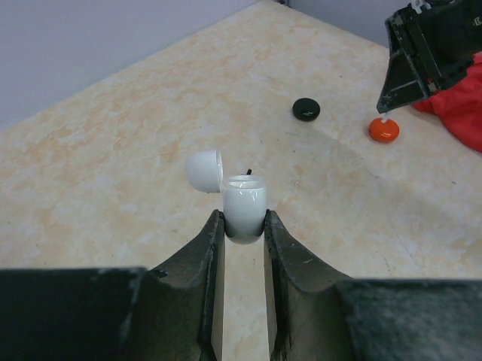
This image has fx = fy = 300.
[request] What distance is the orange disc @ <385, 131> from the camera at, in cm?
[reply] It's roughly 48.3 cm from the lens.
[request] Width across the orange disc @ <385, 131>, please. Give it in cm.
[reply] Around 3.3 cm across.
